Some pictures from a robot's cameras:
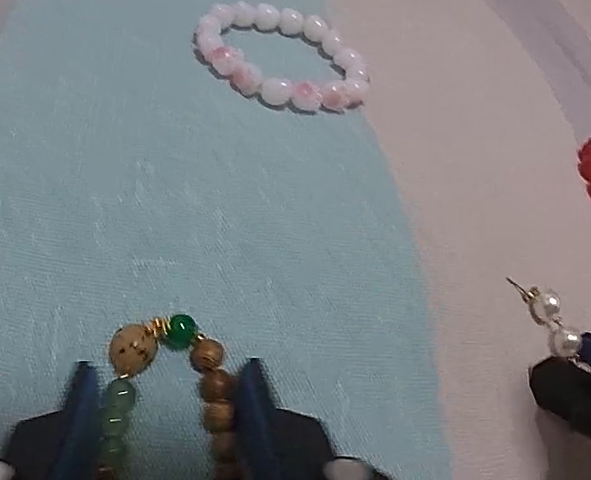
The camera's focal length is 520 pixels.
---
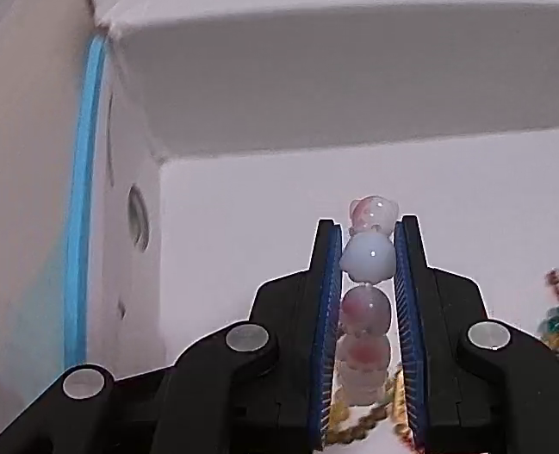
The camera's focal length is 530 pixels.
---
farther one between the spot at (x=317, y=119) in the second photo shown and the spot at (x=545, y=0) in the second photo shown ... The spot at (x=317, y=119) in the second photo shown.
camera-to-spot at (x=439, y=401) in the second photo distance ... 70 millimetres.
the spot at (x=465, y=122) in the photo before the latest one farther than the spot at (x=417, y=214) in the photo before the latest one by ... 47 millimetres.
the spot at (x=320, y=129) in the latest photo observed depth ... 315 millimetres.
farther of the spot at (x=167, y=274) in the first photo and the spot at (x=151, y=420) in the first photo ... The spot at (x=167, y=274) in the first photo.
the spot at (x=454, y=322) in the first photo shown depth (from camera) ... 166 millimetres.
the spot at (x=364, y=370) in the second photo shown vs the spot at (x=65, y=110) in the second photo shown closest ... The spot at (x=364, y=370) in the second photo shown.
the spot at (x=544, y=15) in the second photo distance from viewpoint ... 235 millimetres.
